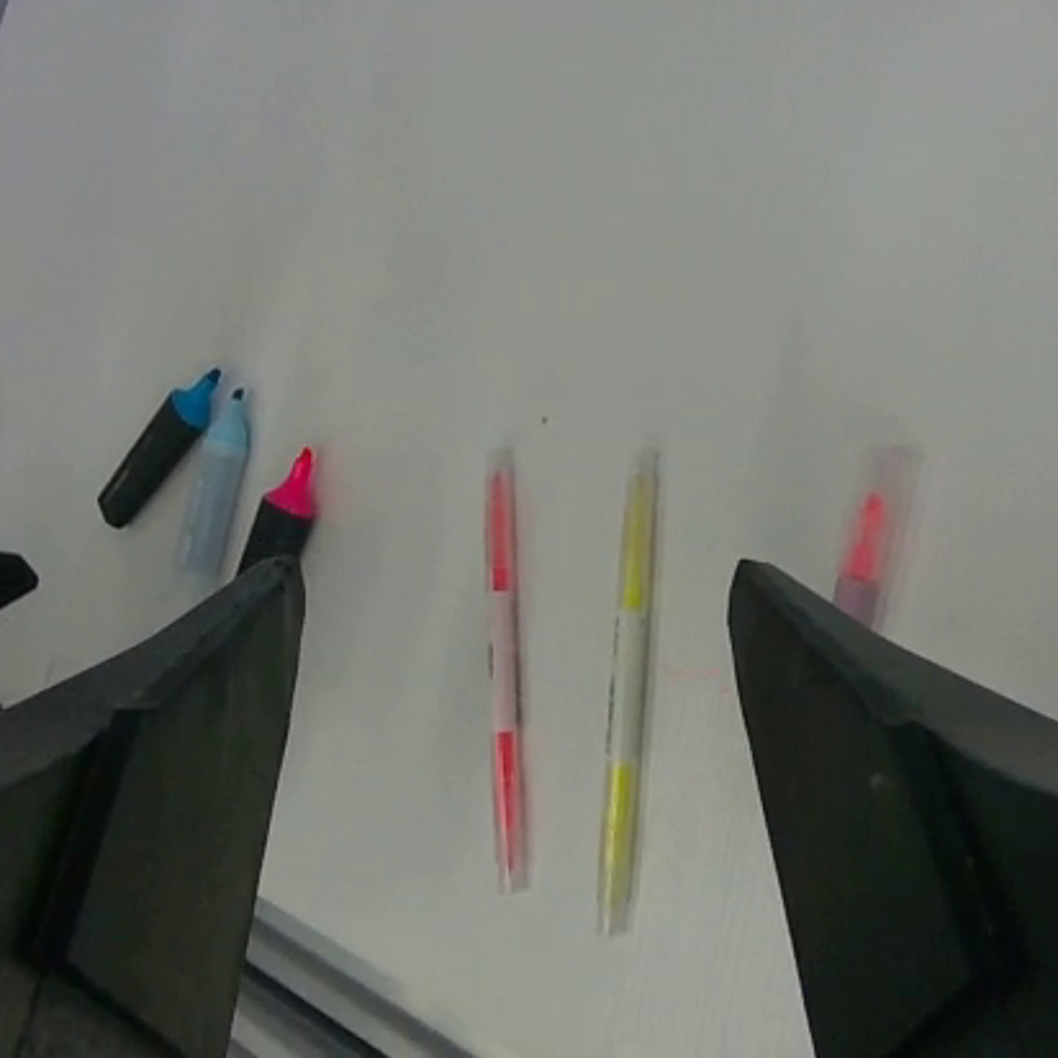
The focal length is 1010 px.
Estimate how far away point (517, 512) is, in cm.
36.9
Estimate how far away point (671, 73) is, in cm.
37.2
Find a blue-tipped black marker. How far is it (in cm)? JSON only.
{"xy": [183, 417], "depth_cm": 47.2}
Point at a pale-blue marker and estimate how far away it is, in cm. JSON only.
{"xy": [222, 460], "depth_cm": 45.4}
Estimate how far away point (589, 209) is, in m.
0.381
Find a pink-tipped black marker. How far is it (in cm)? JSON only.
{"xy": [286, 517], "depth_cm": 41.7}
